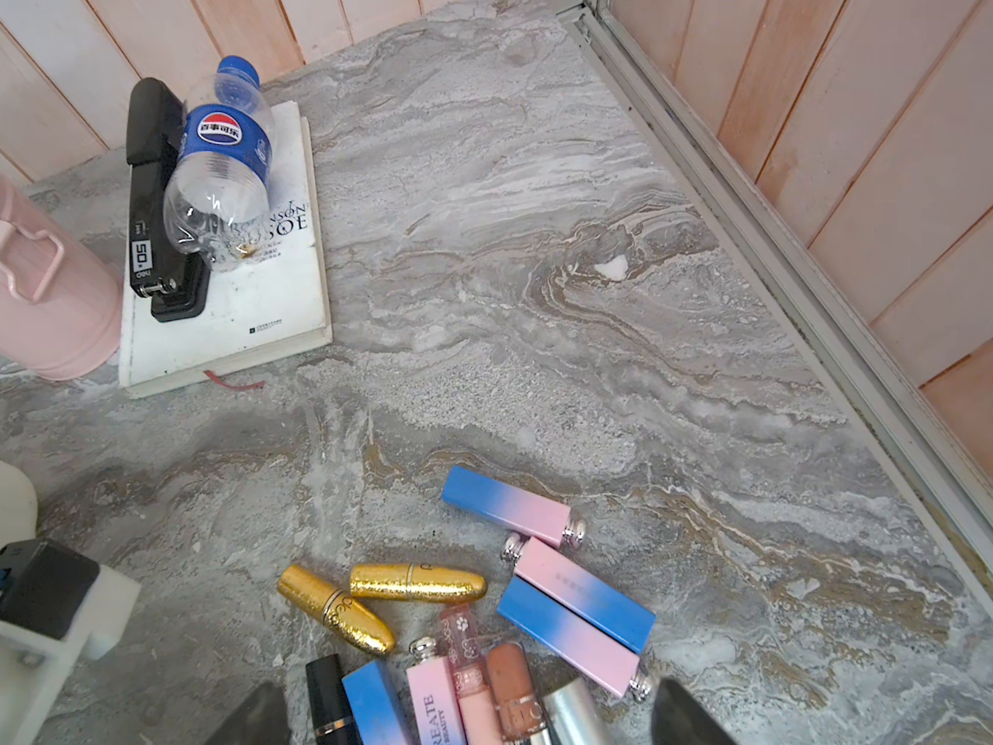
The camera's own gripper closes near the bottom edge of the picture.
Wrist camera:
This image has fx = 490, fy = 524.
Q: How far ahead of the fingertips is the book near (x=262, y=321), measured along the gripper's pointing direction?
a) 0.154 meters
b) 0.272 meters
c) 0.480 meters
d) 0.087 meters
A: b) 0.272 meters
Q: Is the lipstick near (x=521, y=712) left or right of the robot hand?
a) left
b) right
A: b) right
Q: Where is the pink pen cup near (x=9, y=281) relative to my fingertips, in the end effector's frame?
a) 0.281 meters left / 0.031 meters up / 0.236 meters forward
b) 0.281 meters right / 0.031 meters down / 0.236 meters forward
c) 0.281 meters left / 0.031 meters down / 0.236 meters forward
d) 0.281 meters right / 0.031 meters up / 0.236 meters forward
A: a) 0.281 meters left / 0.031 meters up / 0.236 meters forward
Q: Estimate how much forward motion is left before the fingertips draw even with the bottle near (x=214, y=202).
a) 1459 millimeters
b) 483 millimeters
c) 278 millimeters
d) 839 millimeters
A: c) 278 millimeters
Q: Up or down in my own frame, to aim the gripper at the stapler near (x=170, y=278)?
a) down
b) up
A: b) up
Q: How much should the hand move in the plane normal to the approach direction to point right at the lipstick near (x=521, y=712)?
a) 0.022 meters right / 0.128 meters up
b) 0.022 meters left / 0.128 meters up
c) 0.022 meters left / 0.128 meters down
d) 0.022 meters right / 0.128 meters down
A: d) 0.022 meters right / 0.128 meters down
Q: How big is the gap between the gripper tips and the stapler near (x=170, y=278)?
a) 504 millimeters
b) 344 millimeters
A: b) 344 millimeters
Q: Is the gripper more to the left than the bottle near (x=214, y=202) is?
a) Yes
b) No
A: b) No
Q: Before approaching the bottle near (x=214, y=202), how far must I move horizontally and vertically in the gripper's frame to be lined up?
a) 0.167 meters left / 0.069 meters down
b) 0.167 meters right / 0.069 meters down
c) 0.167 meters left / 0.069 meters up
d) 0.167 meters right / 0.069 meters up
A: c) 0.167 meters left / 0.069 meters up
